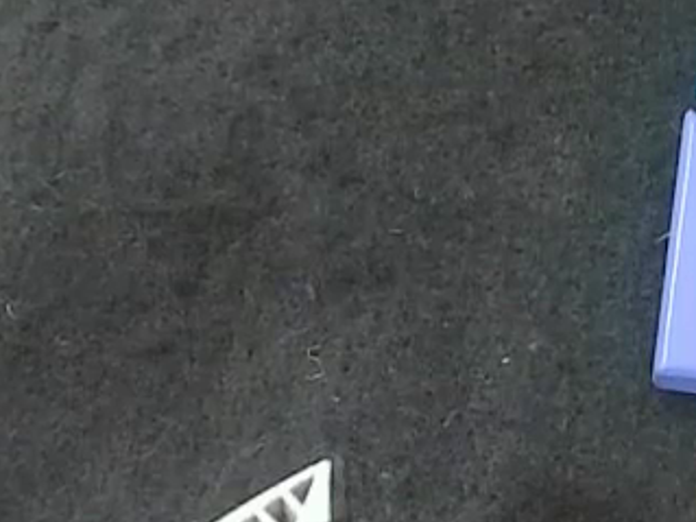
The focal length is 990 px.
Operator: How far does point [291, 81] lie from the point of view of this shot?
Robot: 19.5 centimetres
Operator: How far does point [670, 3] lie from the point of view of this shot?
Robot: 18.1 centimetres
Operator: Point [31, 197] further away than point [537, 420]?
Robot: yes
